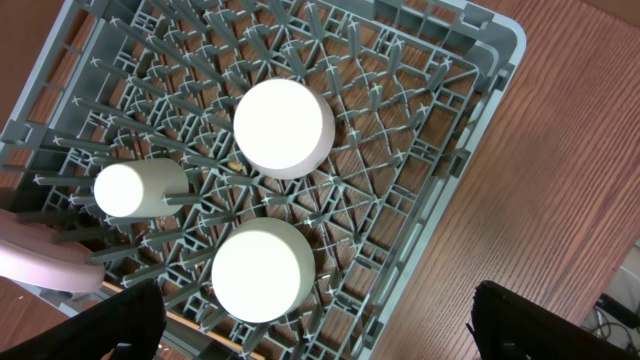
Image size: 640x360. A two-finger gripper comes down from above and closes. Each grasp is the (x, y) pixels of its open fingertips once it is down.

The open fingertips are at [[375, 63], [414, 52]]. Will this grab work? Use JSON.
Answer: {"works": true}

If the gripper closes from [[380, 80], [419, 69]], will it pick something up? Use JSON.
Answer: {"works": false, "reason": "misses"}

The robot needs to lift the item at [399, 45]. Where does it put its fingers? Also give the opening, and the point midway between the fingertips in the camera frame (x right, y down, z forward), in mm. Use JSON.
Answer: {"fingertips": [[385, 35], [393, 82]], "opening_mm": 58, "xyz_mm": [85, -140, 378]}

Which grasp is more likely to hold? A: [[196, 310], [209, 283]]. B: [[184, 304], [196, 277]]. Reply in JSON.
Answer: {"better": "B", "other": "slips"}

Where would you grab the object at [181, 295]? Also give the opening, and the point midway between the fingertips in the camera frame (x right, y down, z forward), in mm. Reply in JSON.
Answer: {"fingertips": [[184, 277], [196, 301]], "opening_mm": 35, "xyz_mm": [-167, 146, 426]}

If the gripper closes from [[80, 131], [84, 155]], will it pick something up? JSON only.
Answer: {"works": true}

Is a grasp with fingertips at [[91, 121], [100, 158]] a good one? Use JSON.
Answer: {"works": false, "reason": "misses"}

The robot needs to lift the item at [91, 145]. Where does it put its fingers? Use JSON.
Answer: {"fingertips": [[77, 133], [80, 154]]}

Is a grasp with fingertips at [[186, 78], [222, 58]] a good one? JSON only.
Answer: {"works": true}

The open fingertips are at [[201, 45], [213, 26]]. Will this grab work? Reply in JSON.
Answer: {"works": false, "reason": "misses"}

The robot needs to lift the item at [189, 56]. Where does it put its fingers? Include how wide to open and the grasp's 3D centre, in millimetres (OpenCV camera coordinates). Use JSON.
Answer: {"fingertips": [[198, 80], [213, 58]], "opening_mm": 34, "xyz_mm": [-144, -142, 419]}

